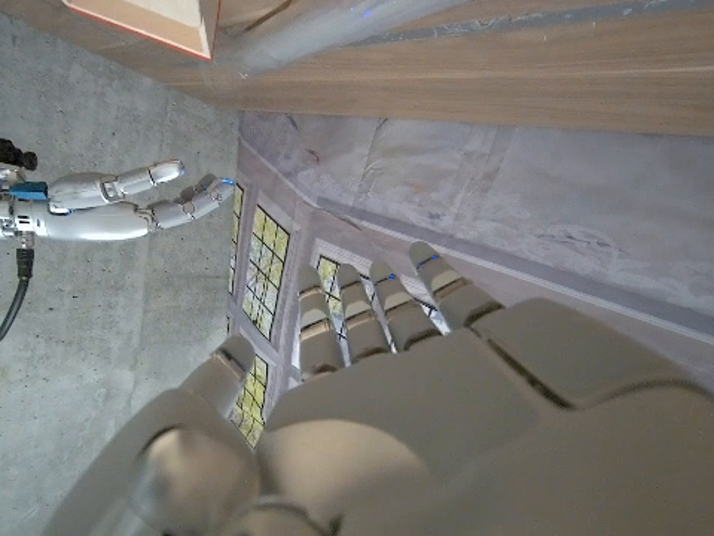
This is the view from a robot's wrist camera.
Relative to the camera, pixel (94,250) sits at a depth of 32.4 inches.
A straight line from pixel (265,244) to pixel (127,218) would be 22.2 inches long.
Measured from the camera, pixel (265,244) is 35.5 inches away.
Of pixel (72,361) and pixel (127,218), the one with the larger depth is pixel (72,361).
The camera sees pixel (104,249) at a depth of 33.1 inches.
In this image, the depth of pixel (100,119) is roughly 29.8 inches.
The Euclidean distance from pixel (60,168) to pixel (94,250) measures 7.8 inches.
